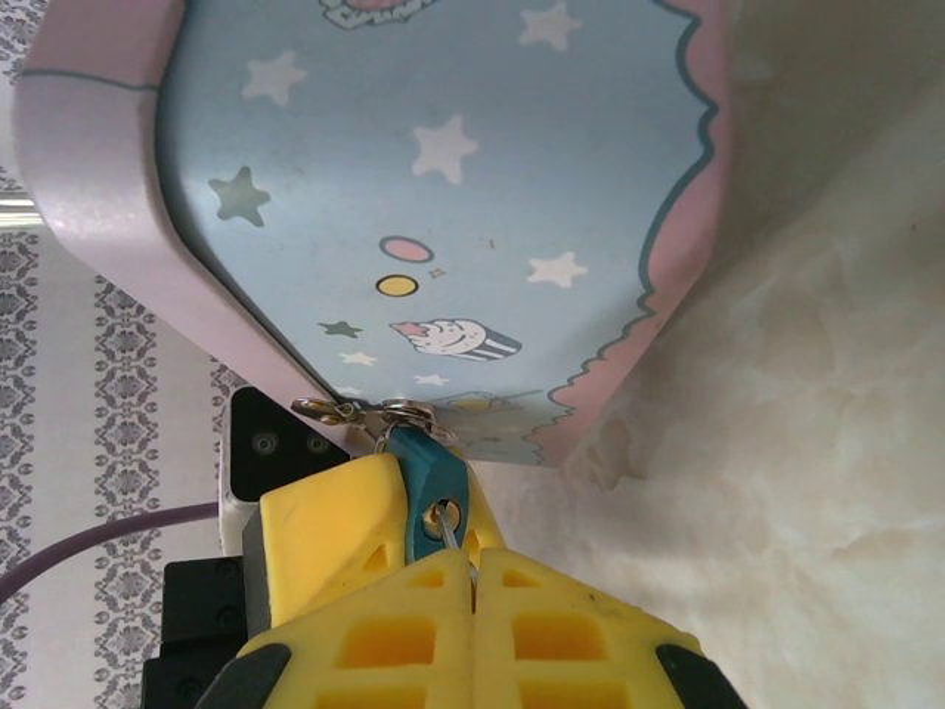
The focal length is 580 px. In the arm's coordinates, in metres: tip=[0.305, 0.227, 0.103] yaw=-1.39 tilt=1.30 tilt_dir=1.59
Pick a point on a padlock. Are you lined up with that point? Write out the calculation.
Padlock: at (431, 483)
Going straight down, the gripper lands at: (914, 496)
Offset right in the image: about -0.023 m
Offset up in the image: about 0.005 m
Image right, in the arm's axes = (cos(yaw), sin(yaw)) = (cos(-1.39), sin(-1.39)) = (0.180, -0.984)
Image up, in the arm's axes = (-sin(yaw), cos(yaw)) = (0.984, 0.180)
Move = offset right * image right + offset up * image up = -0.023 * (0.180, -0.984) + 0.005 * (0.984, 0.180) = (0.001, 0.024) m
New position = tip + move = (0.305, 0.227) + (0.001, 0.024) = (0.306, 0.251) m
Length of the move = sqrt(0.001^2 + 0.024^2) = 0.024 m
Lined up (within 0.02 m)? 0.024 >= 0.02, so no
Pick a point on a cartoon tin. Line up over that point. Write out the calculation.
Cartoon tin: at (473, 192)
Going straight down, the gripper lands at: (914, 496)
Offset right in the image: about 0.016 m (as if seen from straight overhead; perspective puts the point's pixel left of the landing spot)
Offset up in the image: about 0.060 m
Image right, in the arm's axes = (cos(yaw), sin(yaw)) = (cos(-1.39), sin(-1.39)) = (0.180, -0.984)
Image up, in the arm's axes = (-sin(yaw), cos(yaw)) = (0.984, 0.180)
Move = offset right * image right + offset up * image up = 0.016 * (0.180, -0.984) + 0.060 * (0.984, 0.180) = (0.062, -0.005) m
New position = tip + move = (0.305, 0.227) + (0.062, -0.005) = (0.367, 0.222) m
Length of the move = sqrt(0.062^2 + (-0.005)^2) = 0.062 m
Lined up before the move (within 0.02 m)? 0.062 >= 0.02, so no
